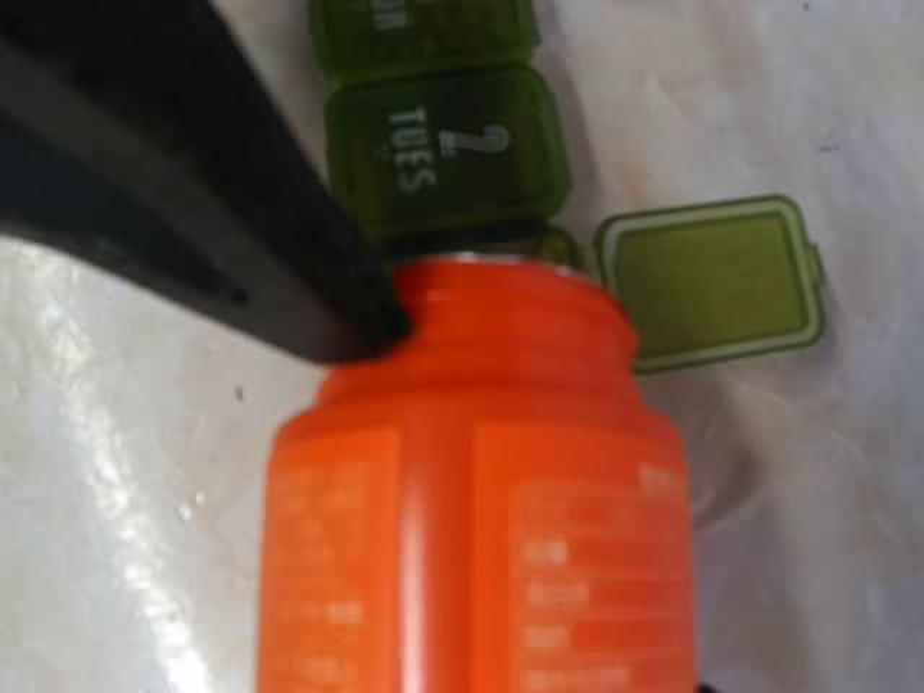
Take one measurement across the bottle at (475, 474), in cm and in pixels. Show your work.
Physical size ~ 4.6 cm
Endpoints: (269, 474), (686, 474)
Apparent size = 686 - 269 = 417 px
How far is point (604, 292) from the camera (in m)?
0.09
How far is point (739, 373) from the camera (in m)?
0.15
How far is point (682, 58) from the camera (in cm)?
15.4
